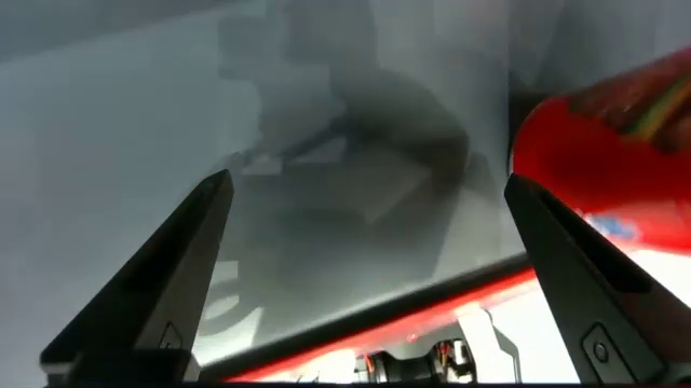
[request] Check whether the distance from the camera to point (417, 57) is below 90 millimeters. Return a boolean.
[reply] false
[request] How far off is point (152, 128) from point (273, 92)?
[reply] 50 millimeters
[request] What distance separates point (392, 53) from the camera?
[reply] 150 millimeters
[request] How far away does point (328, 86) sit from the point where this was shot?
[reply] 147 millimeters
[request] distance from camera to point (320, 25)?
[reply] 145 millimeters
